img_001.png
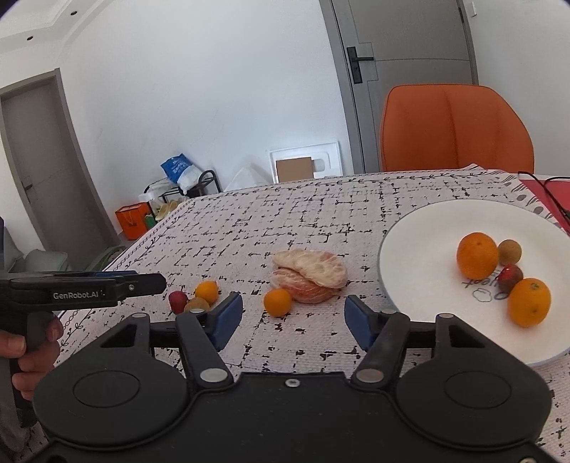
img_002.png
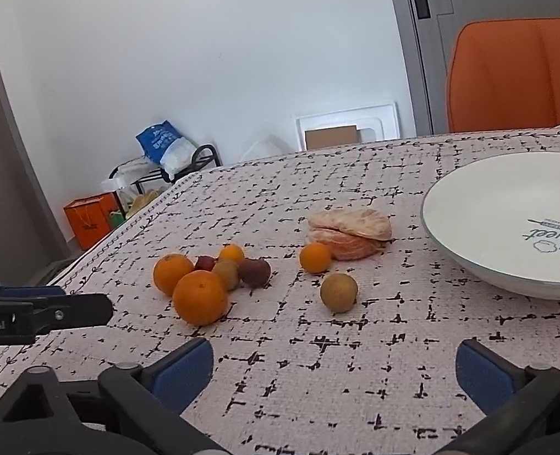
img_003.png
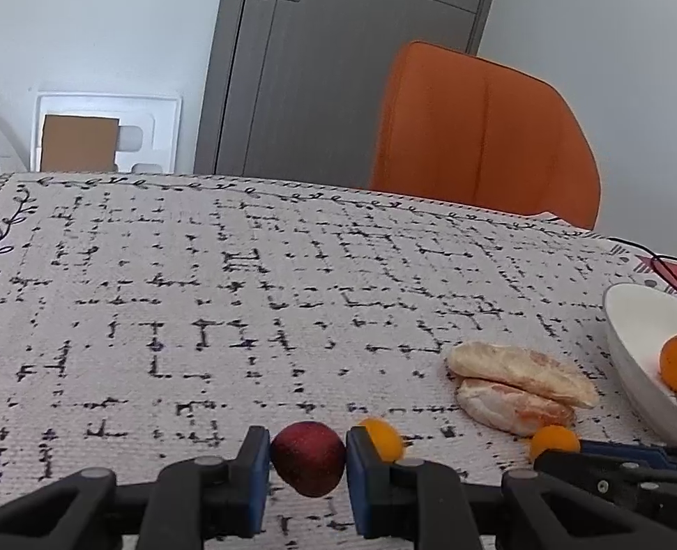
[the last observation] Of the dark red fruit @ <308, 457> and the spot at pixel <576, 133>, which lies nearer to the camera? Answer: Should be the dark red fruit @ <308, 457>.
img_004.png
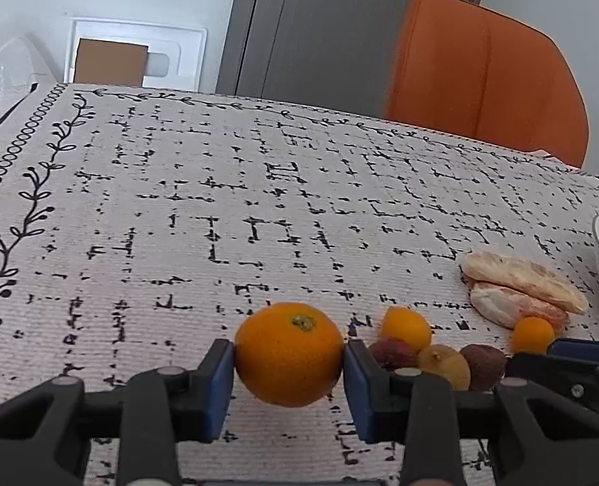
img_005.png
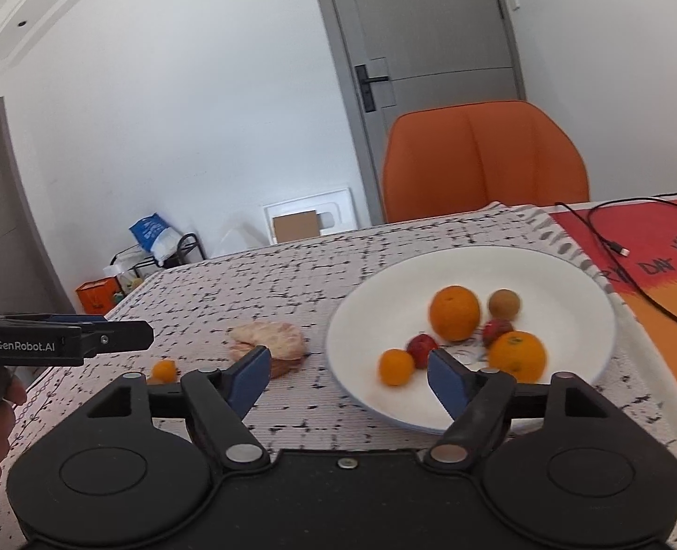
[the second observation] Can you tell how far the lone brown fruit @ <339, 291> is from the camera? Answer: 27.0cm, roughly.
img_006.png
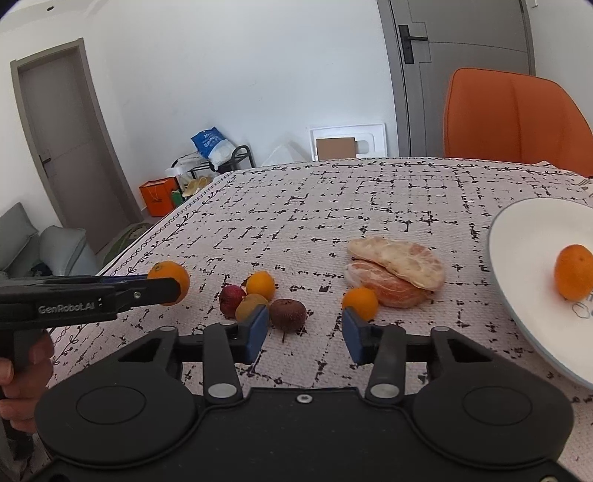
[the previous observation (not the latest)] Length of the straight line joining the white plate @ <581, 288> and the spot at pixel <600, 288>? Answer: Looks like 1.8cm.
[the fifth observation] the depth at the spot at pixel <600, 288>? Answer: I'd say 19.9cm.
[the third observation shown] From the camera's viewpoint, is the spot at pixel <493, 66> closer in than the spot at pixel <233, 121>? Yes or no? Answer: Yes.
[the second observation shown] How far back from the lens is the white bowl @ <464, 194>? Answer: Maybe 31.9cm.
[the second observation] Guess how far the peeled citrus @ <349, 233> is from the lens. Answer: Estimated at 32.6cm.
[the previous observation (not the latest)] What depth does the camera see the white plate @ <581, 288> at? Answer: About 21.6cm.
